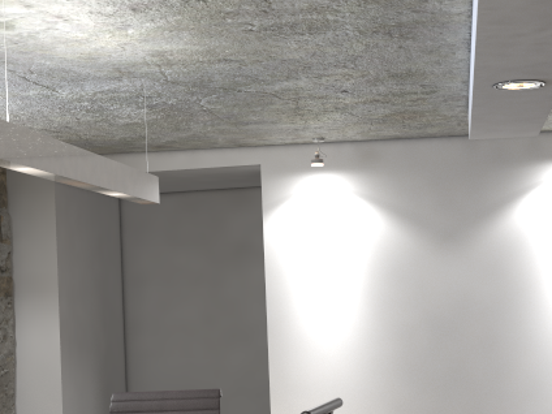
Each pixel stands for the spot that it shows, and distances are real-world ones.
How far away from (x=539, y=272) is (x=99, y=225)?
3129mm

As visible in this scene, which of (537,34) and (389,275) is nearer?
(537,34)

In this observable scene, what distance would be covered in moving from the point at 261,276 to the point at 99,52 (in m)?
4.28

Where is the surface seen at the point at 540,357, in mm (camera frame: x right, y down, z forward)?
(1598, 908, 6831)

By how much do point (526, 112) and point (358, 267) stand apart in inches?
81.8

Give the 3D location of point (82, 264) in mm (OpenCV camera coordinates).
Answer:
(-1267, 387, 7819)

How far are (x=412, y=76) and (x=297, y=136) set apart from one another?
1853mm

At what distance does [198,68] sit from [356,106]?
1.26 meters

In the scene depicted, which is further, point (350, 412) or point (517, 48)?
point (350, 412)

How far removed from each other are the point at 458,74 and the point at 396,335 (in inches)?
94.2

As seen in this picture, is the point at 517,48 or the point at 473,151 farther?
the point at 473,151

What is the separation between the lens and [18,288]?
7.37m

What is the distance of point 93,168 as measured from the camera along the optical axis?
407 centimetres

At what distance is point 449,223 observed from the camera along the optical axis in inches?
275

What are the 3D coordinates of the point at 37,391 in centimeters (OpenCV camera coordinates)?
(-147, 114, 731)

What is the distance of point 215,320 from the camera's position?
8.55 meters

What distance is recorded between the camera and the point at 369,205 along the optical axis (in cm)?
706

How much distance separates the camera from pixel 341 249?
7.07 meters

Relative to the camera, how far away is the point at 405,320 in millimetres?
6977

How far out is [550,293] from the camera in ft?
22.5

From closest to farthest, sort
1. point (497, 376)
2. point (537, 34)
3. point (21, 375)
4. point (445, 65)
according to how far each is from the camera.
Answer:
point (537, 34)
point (445, 65)
point (497, 376)
point (21, 375)

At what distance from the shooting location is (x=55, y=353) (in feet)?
24.0

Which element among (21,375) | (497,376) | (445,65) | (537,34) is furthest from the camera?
(21,375)
